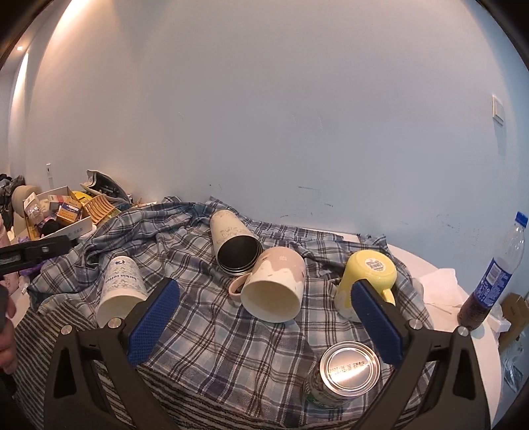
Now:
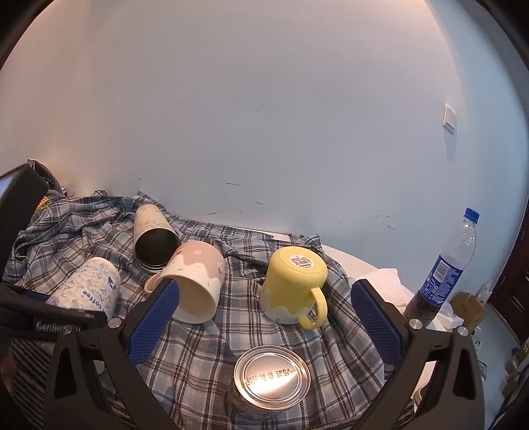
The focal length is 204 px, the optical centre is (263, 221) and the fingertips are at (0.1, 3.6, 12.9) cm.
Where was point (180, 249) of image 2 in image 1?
[265, 255]
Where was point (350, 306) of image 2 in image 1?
[413, 306]
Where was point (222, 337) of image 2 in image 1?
[302, 335]
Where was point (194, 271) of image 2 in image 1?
[282, 276]
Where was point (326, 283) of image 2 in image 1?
[395, 285]
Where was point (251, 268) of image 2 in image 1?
[325, 269]
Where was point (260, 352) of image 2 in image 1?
[341, 347]
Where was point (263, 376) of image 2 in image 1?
[343, 367]
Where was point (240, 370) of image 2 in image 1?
[324, 363]
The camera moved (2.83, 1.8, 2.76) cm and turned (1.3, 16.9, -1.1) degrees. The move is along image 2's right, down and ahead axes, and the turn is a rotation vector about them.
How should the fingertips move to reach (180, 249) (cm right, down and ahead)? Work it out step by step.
Same point in image 1: (265, 255)
Lens distortion: too large to triangulate
Depth ≈ 26.0 cm
Right of the camera ≈ -11.4 cm
Down from the camera ≈ 3.8 cm
From the fingertips = (right, down, depth) - fingertips = (-11.4, 3.8, 26.0) - (0.1, 3.6, 12.9) = (-11.5, 0.2, 13.1) cm
If I closed now, would that point be between the fingertips? no
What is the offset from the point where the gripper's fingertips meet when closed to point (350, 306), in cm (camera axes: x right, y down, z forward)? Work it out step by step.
Same point in image 1: (413, 306)
Lens distortion: too large to triangulate
Depth ≈ 25.7 cm
Right of the camera ≈ 12.6 cm
Down from the camera ≈ 12.3 cm
From the fingertips = (right, down, depth) - fingertips = (12.6, 12.3, 25.7) - (0.1, 3.6, 12.9) = (12.5, 8.7, 12.8) cm
If I closed now, would that point be between the fingertips? no
